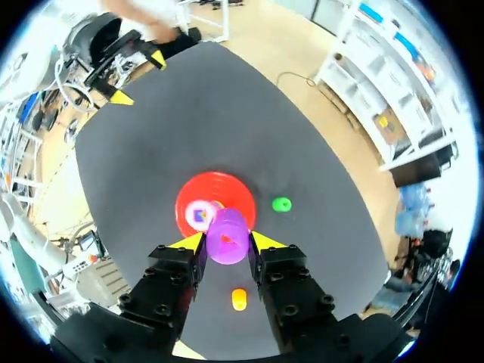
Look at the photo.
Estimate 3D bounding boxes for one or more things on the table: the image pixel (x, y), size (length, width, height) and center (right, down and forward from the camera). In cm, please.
1. orange cylinder: [239, 295], [3.3, 2.8, 5.7], [-0.1, 25.7, 28.6] cm
2. green cylinder: [280, 204], [2.7, 2.6, 5.2], [8.0, 4.8, 32.5] cm

